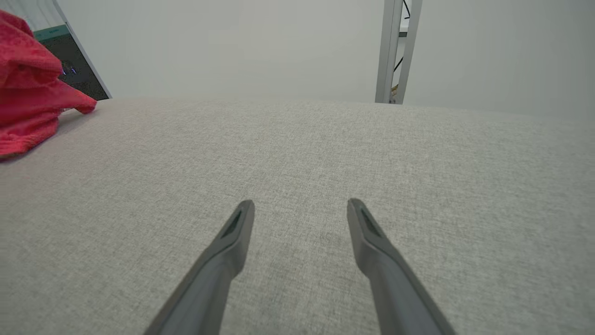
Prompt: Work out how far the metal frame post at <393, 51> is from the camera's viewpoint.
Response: 0.461 meters

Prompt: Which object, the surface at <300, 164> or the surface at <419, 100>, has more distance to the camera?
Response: the surface at <419, 100>

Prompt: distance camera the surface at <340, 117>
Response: 0.254 meters

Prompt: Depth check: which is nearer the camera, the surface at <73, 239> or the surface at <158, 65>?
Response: the surface at <73, 239>

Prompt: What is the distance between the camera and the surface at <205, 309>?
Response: 0.062 meters

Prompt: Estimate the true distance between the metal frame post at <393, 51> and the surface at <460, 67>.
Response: 0.133 meters

